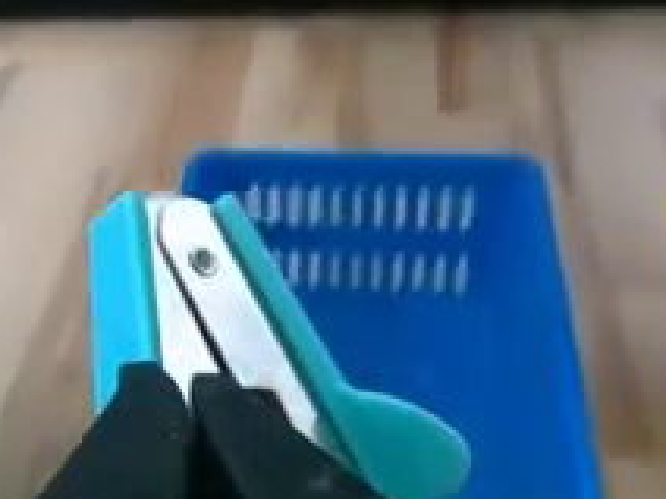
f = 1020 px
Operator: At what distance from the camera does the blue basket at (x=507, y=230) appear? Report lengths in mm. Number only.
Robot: 351
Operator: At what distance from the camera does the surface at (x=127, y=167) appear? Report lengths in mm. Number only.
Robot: 436
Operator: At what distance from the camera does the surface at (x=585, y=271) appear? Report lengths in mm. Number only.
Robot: 390
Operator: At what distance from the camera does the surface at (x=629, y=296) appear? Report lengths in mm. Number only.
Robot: 380
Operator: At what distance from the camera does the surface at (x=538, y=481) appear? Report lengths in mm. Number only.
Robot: 283
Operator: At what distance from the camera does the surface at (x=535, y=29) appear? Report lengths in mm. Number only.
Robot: 521
